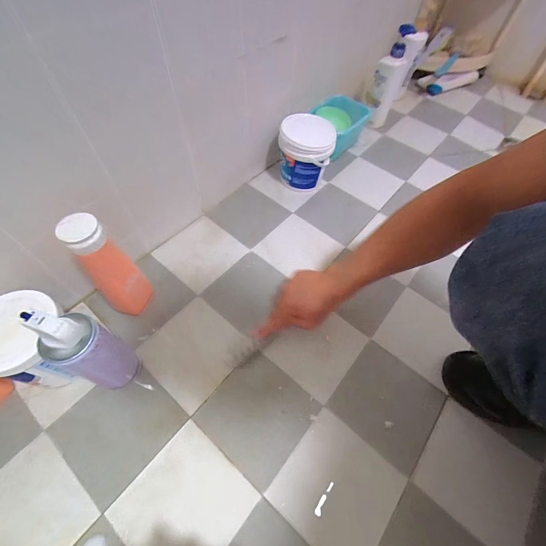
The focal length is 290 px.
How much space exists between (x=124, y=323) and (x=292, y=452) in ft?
1.196

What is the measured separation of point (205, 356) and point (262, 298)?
149 mm

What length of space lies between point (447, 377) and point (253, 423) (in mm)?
326

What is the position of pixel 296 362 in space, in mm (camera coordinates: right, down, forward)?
(40, 155, 494)

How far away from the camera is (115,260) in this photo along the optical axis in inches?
16.43

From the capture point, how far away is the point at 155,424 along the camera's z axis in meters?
0.439

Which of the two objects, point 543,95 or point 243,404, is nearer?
point 243,404

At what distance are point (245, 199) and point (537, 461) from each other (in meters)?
0.716

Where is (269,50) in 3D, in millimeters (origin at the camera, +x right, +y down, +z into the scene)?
(-6, -446, 572)

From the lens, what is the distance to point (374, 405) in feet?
1.529

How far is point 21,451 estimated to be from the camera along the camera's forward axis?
1.337ft

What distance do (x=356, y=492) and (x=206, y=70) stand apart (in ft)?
2.801

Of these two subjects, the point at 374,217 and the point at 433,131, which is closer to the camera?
the point at 374,217

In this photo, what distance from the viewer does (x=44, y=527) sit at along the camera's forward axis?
0.371 metres

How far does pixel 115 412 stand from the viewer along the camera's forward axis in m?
0.442

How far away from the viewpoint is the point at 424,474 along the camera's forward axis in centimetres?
41.9

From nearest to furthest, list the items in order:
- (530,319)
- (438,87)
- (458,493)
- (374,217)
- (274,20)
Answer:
(530,319) → (458,493) → (274,20) → (374,217) → (438,87)

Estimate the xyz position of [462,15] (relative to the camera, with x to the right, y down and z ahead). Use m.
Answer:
(0.667, -0.907, 1.006)

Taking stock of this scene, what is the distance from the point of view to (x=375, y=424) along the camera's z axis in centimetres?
45.1

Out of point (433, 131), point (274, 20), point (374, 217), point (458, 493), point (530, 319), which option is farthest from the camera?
point (433, 131)

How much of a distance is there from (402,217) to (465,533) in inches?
17.18

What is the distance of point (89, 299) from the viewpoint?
538 mm

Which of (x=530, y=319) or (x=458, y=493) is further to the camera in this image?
(x=458, y=493)
